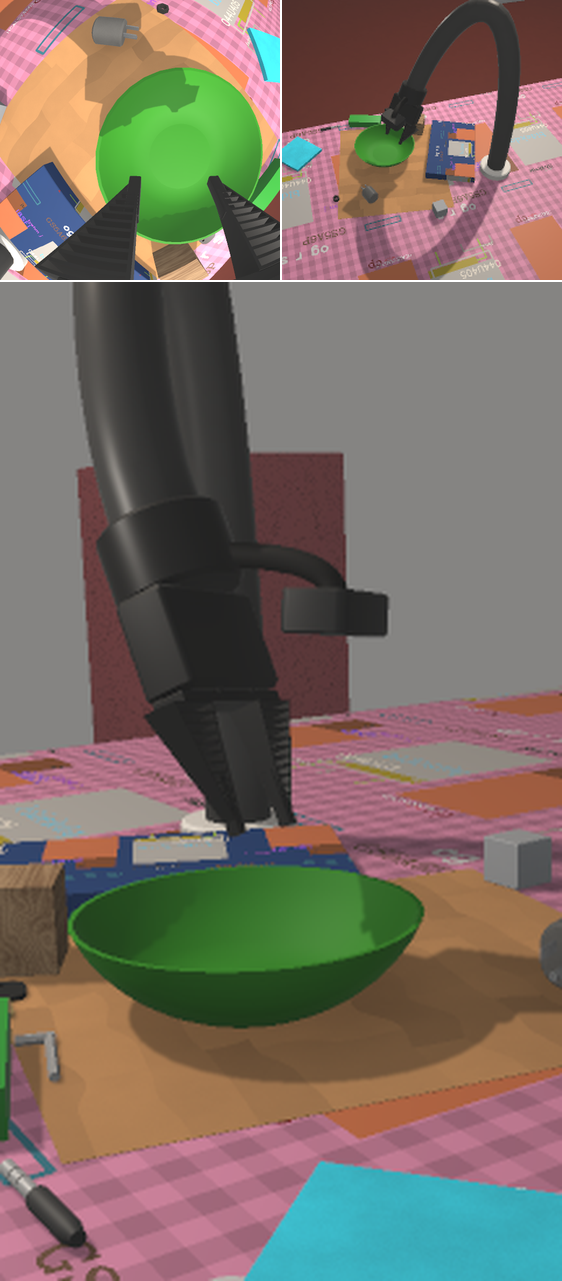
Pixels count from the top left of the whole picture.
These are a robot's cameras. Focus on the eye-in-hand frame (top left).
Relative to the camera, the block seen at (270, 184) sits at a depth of 17 cm.
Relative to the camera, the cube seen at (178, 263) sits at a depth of 14 cm.
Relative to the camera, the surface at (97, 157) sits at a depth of 13 cm.
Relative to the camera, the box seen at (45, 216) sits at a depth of 15 cm.
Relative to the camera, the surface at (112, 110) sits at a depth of 13 cm.
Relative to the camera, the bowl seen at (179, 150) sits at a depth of 18 cm.
